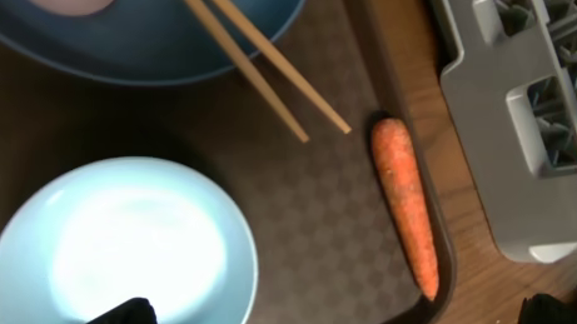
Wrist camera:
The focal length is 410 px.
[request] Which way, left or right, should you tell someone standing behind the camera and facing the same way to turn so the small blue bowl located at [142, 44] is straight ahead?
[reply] left
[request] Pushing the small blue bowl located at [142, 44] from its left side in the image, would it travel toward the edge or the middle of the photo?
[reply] the middle
